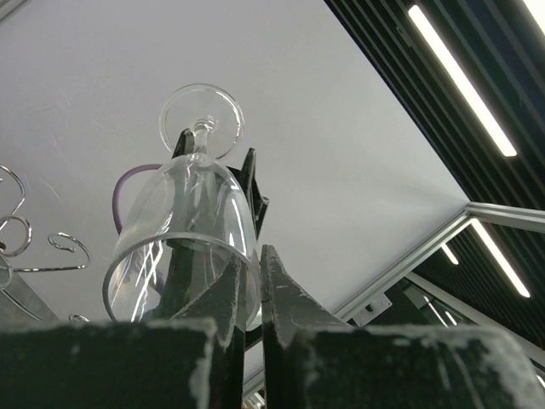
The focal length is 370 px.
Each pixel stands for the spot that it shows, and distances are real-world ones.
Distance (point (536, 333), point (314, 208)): 4.26m
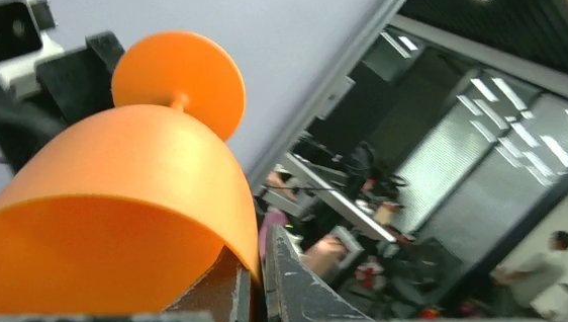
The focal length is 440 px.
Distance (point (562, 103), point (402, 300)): 2.19m
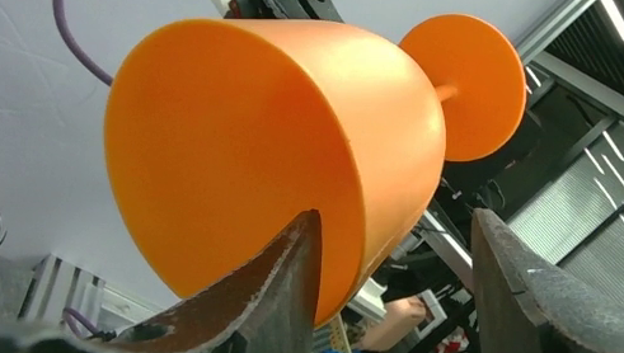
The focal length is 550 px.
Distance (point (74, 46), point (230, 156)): 0.62m
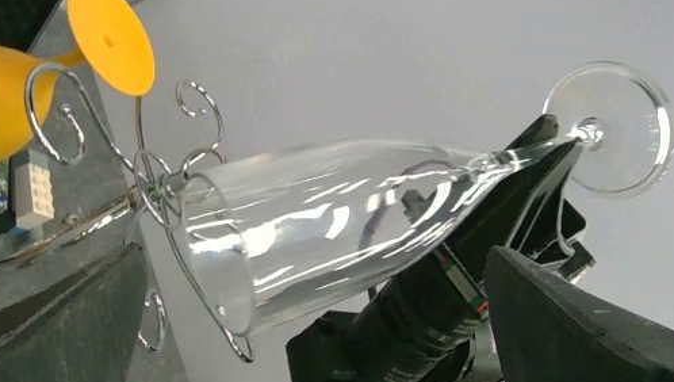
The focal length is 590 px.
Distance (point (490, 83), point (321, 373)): 0.63m
